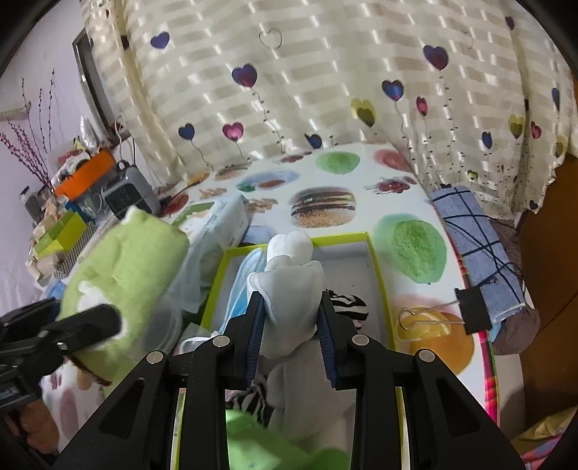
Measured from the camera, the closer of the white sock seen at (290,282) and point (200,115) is the white sock seen at (290,282).
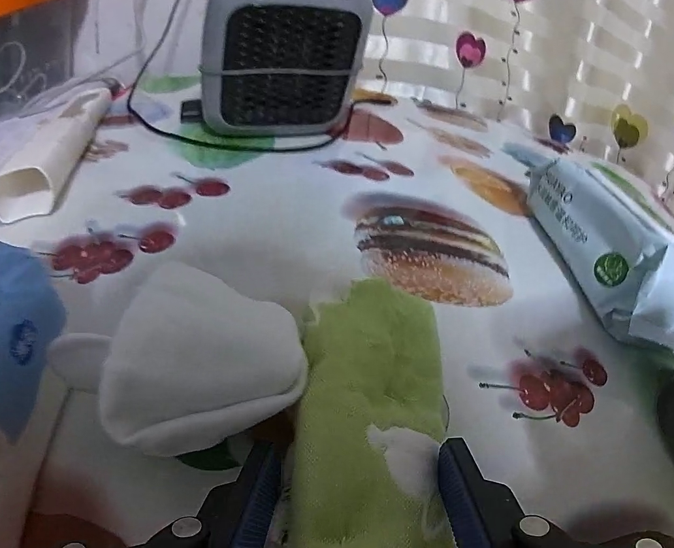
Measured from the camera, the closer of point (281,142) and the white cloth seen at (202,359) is the white cloth seen at (202,359).
